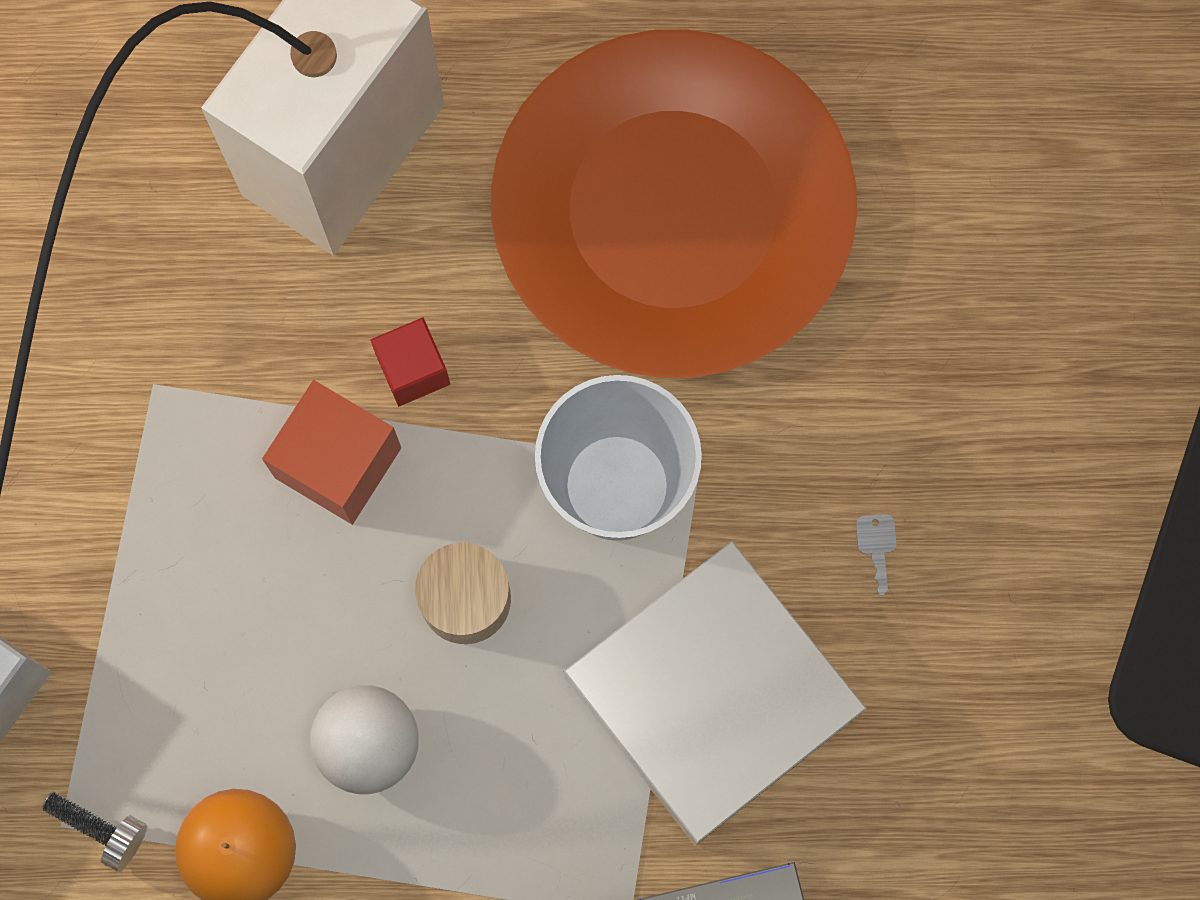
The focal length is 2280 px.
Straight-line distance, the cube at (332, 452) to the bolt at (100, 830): 0.23 metres.
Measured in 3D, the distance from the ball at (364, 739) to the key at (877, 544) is 0.30 metres.
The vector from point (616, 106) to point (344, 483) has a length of 0.27 metres.
